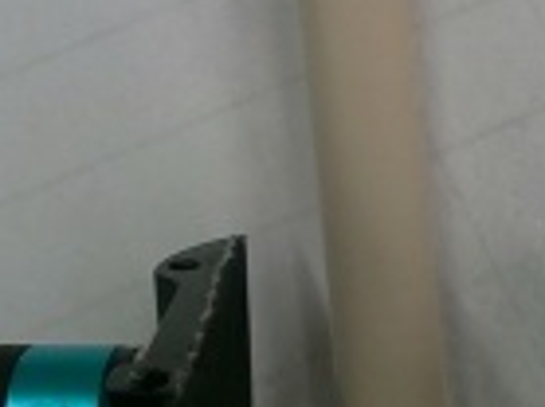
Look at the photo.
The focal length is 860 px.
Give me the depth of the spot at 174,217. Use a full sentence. The distance between the lens and the spot at 174,217 is 12 cm.
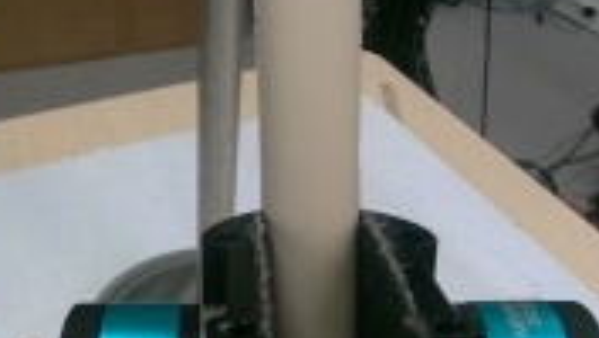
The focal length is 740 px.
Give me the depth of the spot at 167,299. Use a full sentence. The distance between the lens and the spot at 167,299 is 43 cm.
